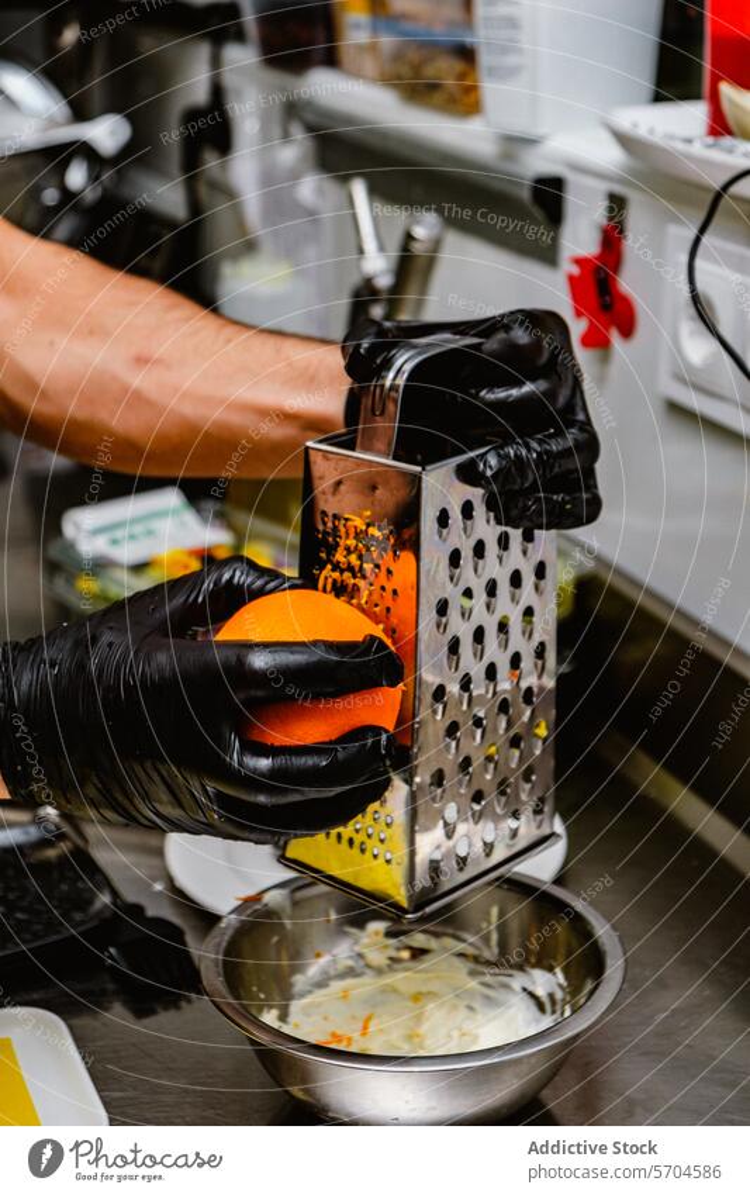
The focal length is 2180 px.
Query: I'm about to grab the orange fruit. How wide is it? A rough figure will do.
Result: ~64 mm
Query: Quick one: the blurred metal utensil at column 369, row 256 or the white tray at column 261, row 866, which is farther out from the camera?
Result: the blurred metal utensil
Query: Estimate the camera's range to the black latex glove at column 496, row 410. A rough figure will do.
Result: ~915 mm
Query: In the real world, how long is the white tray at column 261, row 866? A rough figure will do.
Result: ~197 mm
